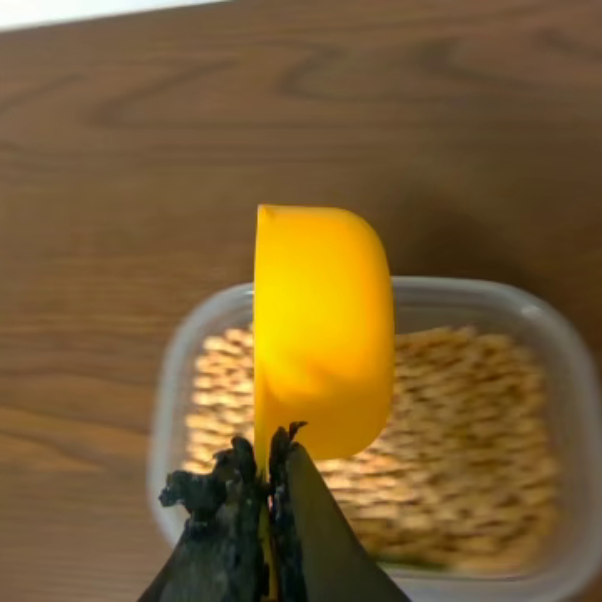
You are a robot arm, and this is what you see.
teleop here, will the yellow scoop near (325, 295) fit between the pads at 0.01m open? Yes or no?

no

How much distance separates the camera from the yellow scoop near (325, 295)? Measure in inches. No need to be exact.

4

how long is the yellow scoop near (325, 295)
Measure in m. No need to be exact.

0.06

